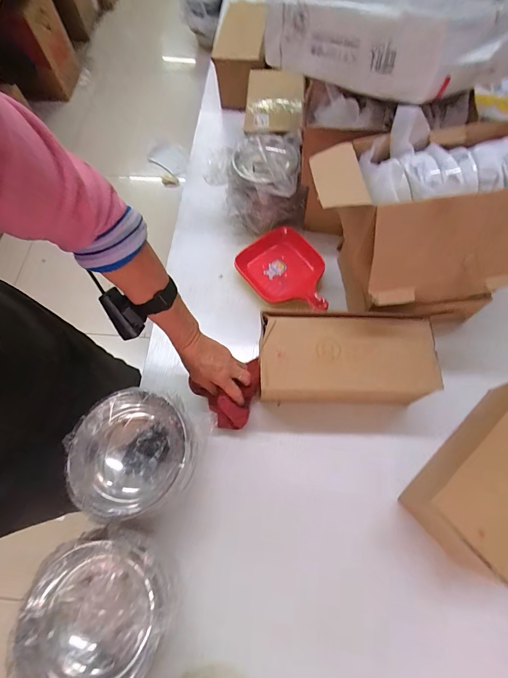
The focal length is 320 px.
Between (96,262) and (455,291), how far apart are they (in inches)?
19.03

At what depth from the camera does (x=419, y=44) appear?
371 millimetres

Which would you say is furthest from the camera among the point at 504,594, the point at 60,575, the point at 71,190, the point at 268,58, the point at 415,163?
the point at 268,58

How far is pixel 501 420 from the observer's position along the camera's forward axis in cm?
45.4

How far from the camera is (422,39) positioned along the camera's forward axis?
0.369 meters

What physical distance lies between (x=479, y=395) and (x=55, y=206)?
67.9 cm

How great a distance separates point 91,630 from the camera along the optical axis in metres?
0.357

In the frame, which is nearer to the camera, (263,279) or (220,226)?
(263,279)

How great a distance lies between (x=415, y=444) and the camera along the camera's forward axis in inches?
21.51

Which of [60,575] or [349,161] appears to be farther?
[349,161]

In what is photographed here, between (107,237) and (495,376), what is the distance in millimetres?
668

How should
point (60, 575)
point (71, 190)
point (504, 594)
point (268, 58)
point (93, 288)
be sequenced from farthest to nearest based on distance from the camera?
point (93, 288) > point (268, 58) > point (504, 594) > point (60, 575) > point (71, 190)

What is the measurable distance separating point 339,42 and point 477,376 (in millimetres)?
598

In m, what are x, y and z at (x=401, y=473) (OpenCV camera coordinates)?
(0.245, 0.224, 0.536)

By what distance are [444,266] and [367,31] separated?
0.327 metres

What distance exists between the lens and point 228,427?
0.558 metres

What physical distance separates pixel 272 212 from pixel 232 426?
17.45 inches

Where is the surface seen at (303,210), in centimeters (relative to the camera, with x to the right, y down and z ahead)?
(10.5, -27.2, 68.3)

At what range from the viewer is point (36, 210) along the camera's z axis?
9.71 inches

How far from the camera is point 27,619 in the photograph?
1.142 ft

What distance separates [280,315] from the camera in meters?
0.530

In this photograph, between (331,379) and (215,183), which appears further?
(215,183)

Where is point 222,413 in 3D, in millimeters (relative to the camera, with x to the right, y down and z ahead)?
(-52, 120, 525)
